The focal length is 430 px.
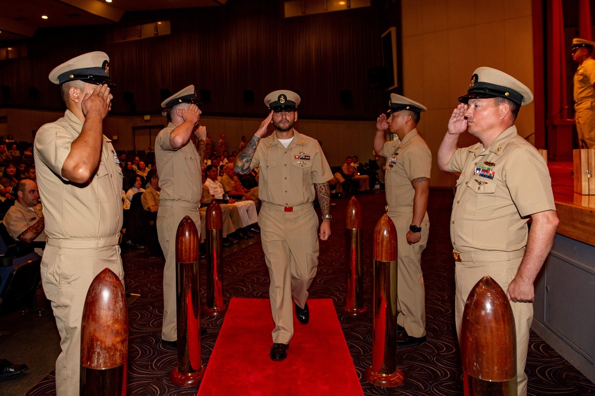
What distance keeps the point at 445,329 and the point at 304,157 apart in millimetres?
1846

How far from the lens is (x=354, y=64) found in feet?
61.2

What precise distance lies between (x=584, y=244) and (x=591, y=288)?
298 millimetres

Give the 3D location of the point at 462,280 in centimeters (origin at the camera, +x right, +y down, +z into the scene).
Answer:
(82, 41, 216)

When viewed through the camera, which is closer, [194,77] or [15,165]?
[15,165]

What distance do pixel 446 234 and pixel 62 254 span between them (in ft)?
22.7

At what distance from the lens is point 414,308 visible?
3.34 m

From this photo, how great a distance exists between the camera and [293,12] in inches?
742

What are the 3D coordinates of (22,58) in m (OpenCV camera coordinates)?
(-13.32, -6.75, 21.03)

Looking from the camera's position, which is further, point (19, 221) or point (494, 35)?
point (494, 35)

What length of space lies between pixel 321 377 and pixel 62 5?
18.8 m

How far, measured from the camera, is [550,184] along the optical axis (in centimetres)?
195

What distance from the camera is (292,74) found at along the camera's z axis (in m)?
18.8

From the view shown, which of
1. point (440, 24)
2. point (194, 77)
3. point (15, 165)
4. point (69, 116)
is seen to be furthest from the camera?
point (194, 77)

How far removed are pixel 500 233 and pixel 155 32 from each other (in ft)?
67.1

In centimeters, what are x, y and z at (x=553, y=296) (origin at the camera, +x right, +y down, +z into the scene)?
(190, 73, 324)

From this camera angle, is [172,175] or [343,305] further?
[343,305]

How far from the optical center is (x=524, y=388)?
6.65ft

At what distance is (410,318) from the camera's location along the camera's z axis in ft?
11.1

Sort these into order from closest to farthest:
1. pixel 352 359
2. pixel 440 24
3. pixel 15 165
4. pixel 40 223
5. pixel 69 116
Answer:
1. pixel 69 116
2. pixel 352 359
3. pixel 40 223
4. pixel 15 165
5. pixel 440 24

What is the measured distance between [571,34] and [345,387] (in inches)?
481

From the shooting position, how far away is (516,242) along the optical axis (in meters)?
2.04

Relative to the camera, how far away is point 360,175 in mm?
17562
